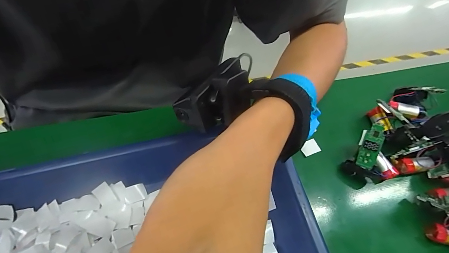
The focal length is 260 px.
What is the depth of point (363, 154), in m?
0.23
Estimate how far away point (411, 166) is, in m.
0.24
